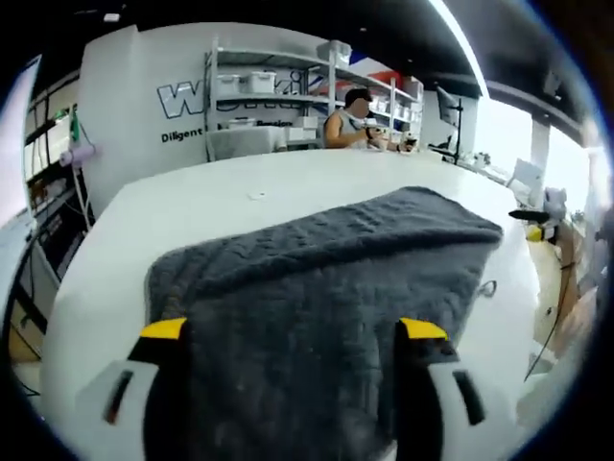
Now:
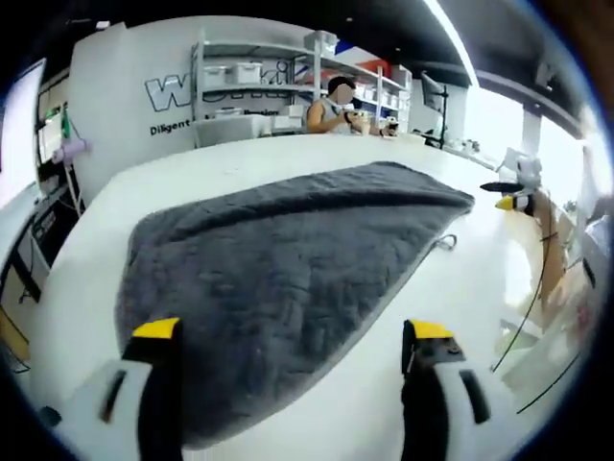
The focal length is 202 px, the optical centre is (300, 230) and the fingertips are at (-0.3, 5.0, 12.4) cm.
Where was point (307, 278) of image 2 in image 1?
[376, 352]
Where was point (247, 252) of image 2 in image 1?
[305, 320]
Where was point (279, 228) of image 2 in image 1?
[334, 285]
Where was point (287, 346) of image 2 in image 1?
[370, 433]
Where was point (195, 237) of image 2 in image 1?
[232, 295]
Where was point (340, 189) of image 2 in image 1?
[387, 230]
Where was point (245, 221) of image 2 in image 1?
[291, 275]
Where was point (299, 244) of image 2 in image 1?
[360, 307]
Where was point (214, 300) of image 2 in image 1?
[273, 386]
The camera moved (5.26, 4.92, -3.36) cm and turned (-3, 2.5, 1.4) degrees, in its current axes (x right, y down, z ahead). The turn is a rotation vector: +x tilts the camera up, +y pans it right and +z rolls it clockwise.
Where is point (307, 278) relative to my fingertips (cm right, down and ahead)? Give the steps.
Same point in image 1: (376, 352)
Lens distortion: too large to triangulate
Estimated depth ≈ 17.8 cm
Right of the camera = (x - centre x) · depth / focal length = (307 - 300) · 17.8 / 202 = 0.6 cm
Down from the camera = (y - centre y) · depth / focal length = (278 - 230) · 17.8 / 202 = 4.2 cm
Offset = (right, down, depth) - fingertips = (0.6, 4.2, 17.8) - (-0.3, 5.0, 12.4) = (0.9, -0.8, 5.4) cm
Between the fingers? no
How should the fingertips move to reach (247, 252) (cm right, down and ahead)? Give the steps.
Same point in image 1: (305, 320)
Lens distortion: too large to triangulate
Estimated depth ≈ 20.2 cm
Right of the camera = (x - centre x) · depth / focal length = (247 - 300) · 20.2 / 202 = -5.3 cm
Down from the camera = (y - centre y) · depth / focal length = (252 - 230) · 20.2 / 202 = 2.2 cm
Offset = (right, down, depth) - fingertips = (-5.3, 2.2, 20.2) - (-0.3, 5.0, 12.4) = (-5.0, -2.8, 7.8) cm
Between the fingers? no
